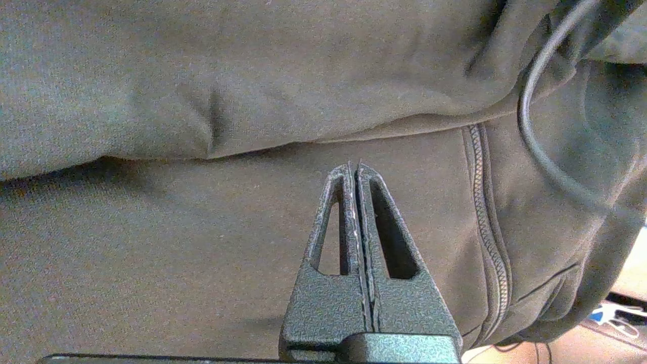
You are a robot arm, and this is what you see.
Q1. At what distance from the camera does point (6, 231) appear (cm)? No need to be exact. Number only.
A1. 11

Q2. what is distance of the zip to the camera
(in cm) No need to be exact. Number only. (Use 'N/A' if it's out of view.)
A2. 22

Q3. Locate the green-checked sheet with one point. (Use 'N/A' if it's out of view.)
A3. N/A

Q4. Is point (141, 73) nearer to the camera than point (494, 253), or the other way round?
A4. point (141, 73)

